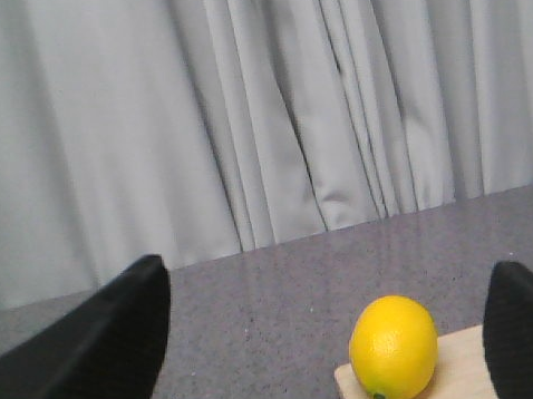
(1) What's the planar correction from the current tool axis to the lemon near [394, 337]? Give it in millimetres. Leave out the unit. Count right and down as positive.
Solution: (49, 204)
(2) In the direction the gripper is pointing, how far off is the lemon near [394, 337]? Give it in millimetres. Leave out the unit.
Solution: 228
